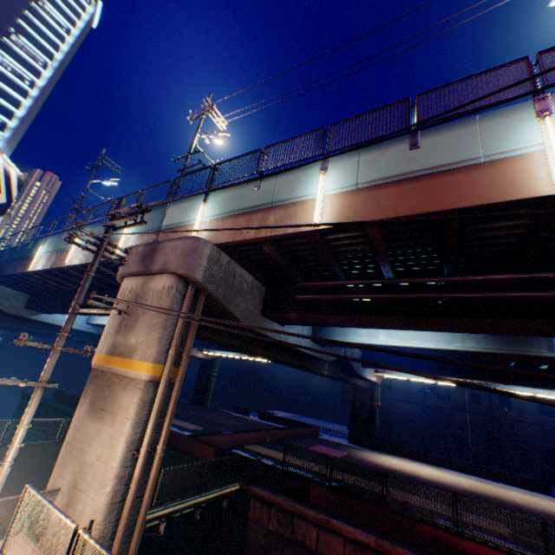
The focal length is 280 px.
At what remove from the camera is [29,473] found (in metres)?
11.1

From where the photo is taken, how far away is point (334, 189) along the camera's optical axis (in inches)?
317

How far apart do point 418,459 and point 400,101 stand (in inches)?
1312

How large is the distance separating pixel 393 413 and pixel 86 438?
41927 mm

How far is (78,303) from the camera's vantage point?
7.98 meters

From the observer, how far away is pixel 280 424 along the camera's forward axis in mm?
36844

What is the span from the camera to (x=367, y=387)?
105 feet

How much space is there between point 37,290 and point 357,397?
112 feet

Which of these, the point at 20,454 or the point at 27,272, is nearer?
the point at 20,454

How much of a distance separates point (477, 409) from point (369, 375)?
2112 cm

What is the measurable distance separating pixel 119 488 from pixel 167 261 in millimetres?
6425

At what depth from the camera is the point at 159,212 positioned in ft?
41.6

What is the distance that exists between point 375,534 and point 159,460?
9.33m

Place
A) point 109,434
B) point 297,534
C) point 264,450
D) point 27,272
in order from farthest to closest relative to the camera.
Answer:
1. point 264,450
2. point 27,272
3. point 297,534
4. point 109,434

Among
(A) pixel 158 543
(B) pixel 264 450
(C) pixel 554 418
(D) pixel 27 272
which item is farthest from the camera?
(C) pixel 554 418

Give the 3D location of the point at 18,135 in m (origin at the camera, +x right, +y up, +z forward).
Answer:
(-33.96, 18.60, 36.41)

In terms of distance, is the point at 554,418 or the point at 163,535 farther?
the point at 554,418

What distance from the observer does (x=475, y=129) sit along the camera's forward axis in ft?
21.6

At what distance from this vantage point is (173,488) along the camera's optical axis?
12.1 m

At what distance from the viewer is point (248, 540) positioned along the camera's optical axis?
13.3 metres

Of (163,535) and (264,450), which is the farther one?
(264,450)

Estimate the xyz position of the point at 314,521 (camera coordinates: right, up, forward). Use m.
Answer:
(1.62, -10.76, 12.23)

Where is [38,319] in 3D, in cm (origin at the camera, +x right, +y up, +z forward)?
(-2255, -397, 2619)
